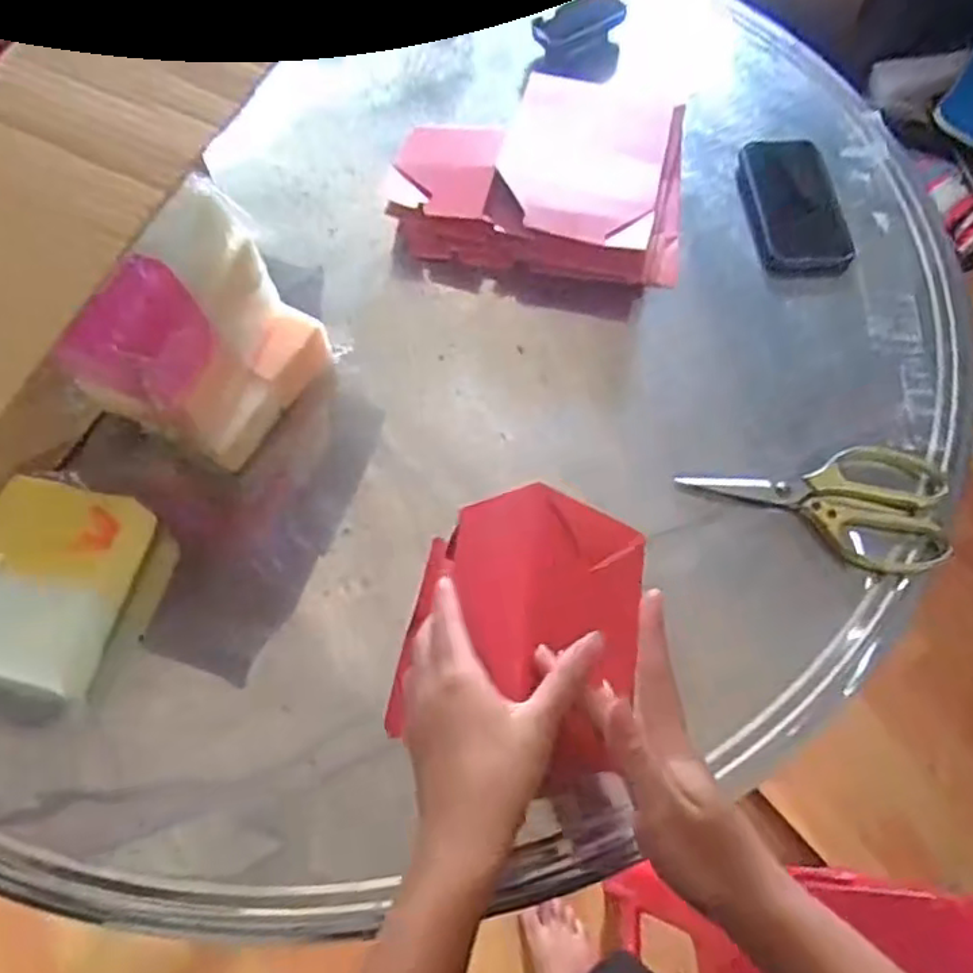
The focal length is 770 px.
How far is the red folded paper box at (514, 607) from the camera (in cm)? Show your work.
Opposite edges: (621, 520), (553, 780)
Actual size across the line of sight ≈ 15.5 cm
Apparent size = √((621 - 553)² + (780 - 520)²) = 269 px
Depth = focal length · actual size / apparent size = 770 · 15.5 / 269 = 44.4 cm
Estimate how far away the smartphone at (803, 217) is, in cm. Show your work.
Opposite edges: (772, 140), (814, 277)
Actual size across the line of sight ≈ 13.8 cm
Apparent size = √((814 - 772)² + (277 - 140)²) = 143 px
Depth = focal length · actual size / apparent size = 770 · 13.8 / 143 = 74.3 cm
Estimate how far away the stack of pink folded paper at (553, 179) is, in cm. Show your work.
Opposite edges: (388, 179), (681, 179)
Actual size across the line of sight ≈ 28.2 cm
Apparent size = 681 - 388 = 293 px
Depth = focal length · actual size / apparent size = 770 · 28.2 / 293 = 74.1 cm
